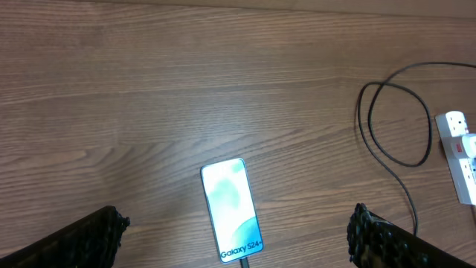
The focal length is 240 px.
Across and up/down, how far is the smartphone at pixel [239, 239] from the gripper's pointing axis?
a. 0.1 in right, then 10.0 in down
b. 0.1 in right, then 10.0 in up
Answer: a. 0.1 in right, then 10.0 in down
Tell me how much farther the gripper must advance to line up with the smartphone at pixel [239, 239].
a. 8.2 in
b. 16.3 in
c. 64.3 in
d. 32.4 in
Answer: a. 8.2 in
